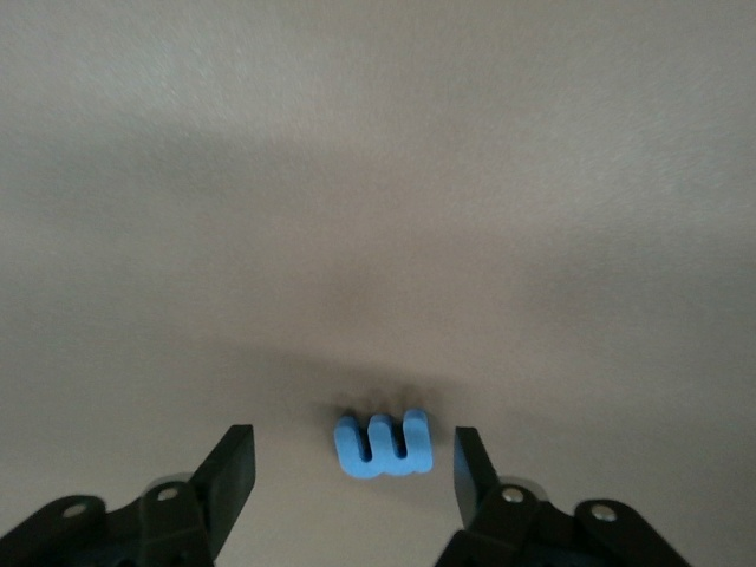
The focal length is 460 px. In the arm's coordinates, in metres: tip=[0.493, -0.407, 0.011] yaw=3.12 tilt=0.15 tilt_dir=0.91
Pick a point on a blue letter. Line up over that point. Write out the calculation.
Blue letter: pixel (382, 444)
Spot straight below the gripper: (355, 451)
Gap right in the picture ≈ 0.010 m
Gap up in the picture ≈ 0.003 m
Picture right, in the arm's axes = (cos(yaw), sin(yaw)) = (cos(3.12), sin(3.12)) = (-1.000, 0.022)
Picture up, in the arm's axes = (-sin(yaw), cos(yaw)) = (-0.022, -1.000)
Move = gap right × picture right + gap up × picture up = 0.010 × (-1.000, 0.022) + 0.003 × (-0.022, -1.000) = (-0.010, -0.003) m
Goal = tip + move = (0.493, -0.407) + (-0.010, -0.003) = (0.483, -0.410) m
Distance to move = √((-0.010)² + (-0.003)²) = 0.010 m
Lined up before moving (within 0.02 m)? 0.010 < 0.02, so yes
